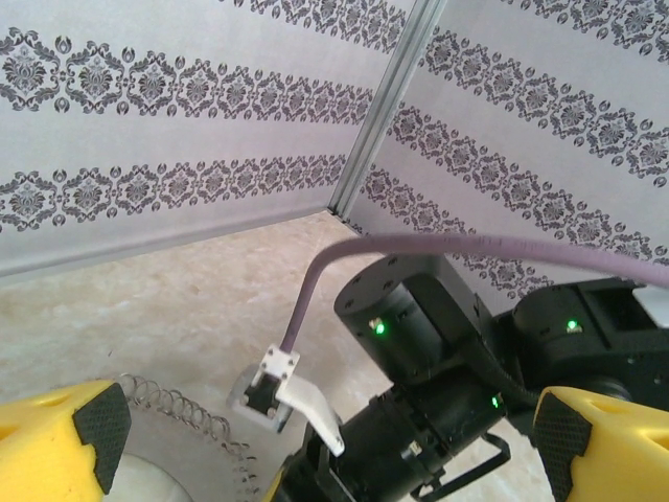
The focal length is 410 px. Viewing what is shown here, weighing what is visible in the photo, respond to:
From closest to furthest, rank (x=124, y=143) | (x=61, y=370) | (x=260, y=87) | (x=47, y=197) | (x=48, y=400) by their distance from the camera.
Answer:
(x=48, y=400)
(x=61, y=370)
(x=47, y=197)
(x=124, y=143)
(x=260, y=87)

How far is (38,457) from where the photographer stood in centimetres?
6.8

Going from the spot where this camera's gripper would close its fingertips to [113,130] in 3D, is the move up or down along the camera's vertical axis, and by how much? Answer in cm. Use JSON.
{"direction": "up", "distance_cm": 17.0}

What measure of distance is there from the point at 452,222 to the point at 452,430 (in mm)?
578

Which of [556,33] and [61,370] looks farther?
[556,33]

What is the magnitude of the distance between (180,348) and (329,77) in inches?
18.56

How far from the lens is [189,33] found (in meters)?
0.45

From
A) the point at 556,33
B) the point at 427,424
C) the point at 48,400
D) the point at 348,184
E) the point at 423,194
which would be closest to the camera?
the point at 48,400

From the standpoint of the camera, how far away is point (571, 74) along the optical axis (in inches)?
23.86

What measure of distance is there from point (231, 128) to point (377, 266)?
1.299 feet

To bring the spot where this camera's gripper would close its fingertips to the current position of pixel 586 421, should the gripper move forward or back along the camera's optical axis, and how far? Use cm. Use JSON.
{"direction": "back", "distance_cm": 1.8}

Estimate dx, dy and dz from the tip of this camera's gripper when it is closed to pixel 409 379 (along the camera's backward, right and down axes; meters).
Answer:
(-0.143, 0.046, 0.038)

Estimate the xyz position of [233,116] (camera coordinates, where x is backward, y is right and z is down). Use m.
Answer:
(-0.560, -0.128, -0.188)

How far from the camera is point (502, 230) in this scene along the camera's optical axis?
71.7 cm

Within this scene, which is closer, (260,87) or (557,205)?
(260,87)

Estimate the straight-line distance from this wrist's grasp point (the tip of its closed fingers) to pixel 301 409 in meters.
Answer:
0.17

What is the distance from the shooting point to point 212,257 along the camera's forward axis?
22.64 inches

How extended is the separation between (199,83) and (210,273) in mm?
238

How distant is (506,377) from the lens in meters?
0.22

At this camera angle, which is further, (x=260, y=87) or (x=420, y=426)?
(x=260, y=87)

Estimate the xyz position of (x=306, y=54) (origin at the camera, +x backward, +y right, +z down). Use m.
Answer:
(-0.595, -0.030, -0.290)

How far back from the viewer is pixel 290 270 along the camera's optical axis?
620 mm

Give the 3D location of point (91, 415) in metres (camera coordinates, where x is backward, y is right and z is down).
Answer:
(-0.082, -0.048, 0.033)

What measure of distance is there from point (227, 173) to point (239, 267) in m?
0.14

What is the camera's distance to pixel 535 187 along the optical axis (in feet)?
2.20

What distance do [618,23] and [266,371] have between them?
26.11 inches

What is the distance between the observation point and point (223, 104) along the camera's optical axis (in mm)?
537
